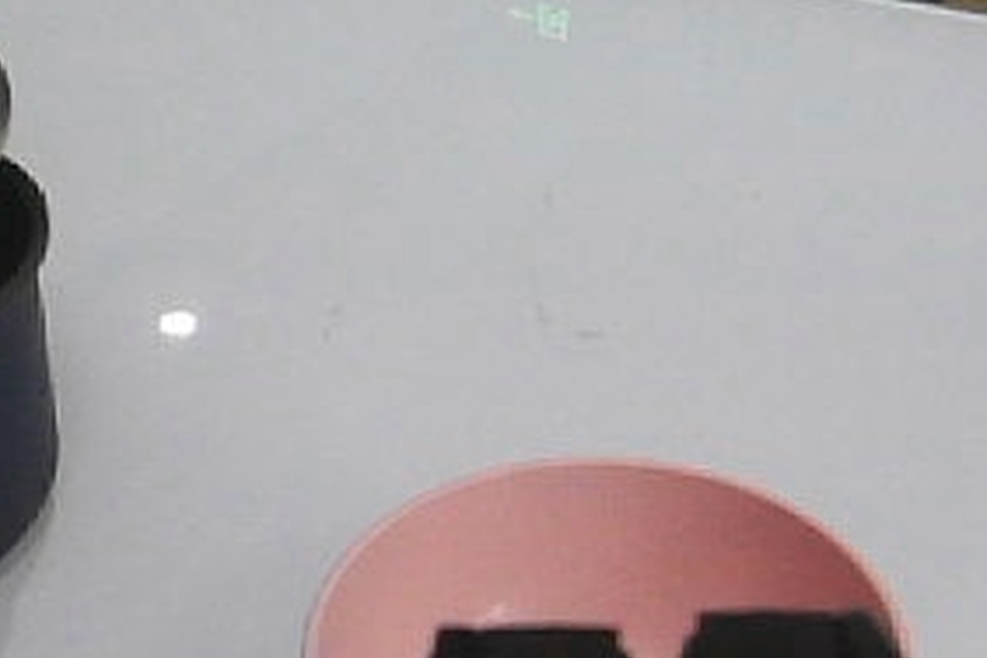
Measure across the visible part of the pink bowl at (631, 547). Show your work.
Real size ≈ 13.1 cm
Opposite edges: (305, 648), (850, 556)
Apparent size = √((850 - 305)² + (648 - 556)²) = 553 px
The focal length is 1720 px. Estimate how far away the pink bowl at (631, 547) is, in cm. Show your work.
Distance = focal length · real size / apparent size = 1720 · 13.1 / 553 = 40.7 cm
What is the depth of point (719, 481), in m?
0.443
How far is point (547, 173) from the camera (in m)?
0.721
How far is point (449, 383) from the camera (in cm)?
57.8
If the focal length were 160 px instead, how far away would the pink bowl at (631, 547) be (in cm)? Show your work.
Distance = focal length · real size / apparent size = 160 · 13.1 / 553 = 3.8 cm
